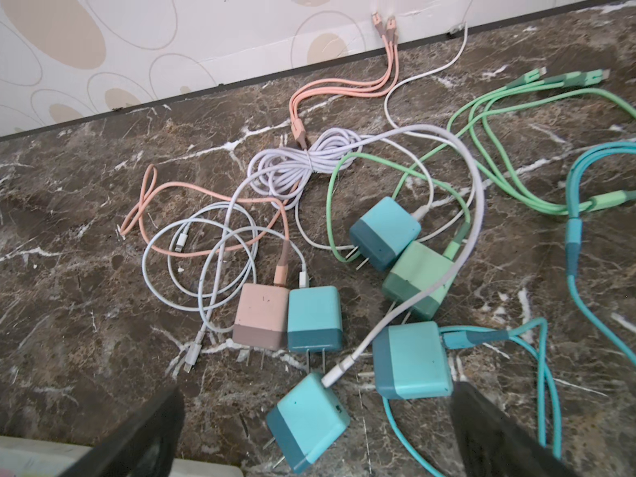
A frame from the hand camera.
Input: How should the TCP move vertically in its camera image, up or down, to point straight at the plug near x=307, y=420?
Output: down
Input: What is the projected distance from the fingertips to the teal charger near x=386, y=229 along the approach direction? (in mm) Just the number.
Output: 138
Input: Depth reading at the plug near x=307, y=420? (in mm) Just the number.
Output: 185
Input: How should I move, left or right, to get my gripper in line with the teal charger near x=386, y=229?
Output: right
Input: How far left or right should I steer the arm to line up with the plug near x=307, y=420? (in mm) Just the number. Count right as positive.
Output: -5
